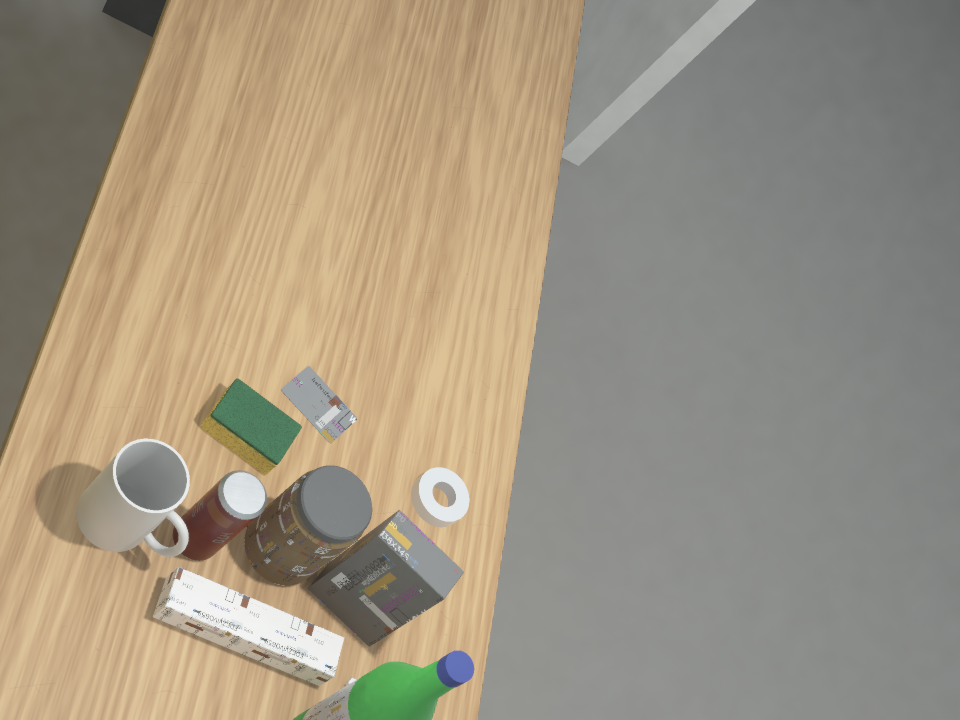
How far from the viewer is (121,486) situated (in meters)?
1.643

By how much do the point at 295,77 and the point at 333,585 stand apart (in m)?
0.709

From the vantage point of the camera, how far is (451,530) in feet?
6.050

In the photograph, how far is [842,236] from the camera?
3.773 m

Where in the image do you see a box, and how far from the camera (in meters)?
(386, 579), 1.622 meters

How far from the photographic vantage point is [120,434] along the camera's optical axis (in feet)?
5.490

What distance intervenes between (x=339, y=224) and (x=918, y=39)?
112.74 inches

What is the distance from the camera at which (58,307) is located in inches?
66.98

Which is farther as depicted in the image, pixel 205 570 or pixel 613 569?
pixel 613 569

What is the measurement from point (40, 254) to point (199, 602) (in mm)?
1183

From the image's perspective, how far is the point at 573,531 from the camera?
9.644 ft

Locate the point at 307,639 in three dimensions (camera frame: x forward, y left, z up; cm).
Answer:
(164.0, 18.2, -29.4)

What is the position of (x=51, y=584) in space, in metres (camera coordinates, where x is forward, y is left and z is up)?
(1.561, 0.430, -0.225)

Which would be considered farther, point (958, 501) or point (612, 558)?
point (958, 501)

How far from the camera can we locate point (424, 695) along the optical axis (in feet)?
4.719

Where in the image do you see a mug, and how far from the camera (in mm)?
[145,486], 1633 mm

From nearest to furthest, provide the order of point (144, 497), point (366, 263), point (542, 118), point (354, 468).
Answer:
point (144, 497)
point (354, 468)
point (366, 263)
point (542, 118)

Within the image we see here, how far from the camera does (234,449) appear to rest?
1729 millimetres

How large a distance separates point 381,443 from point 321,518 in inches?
10.67
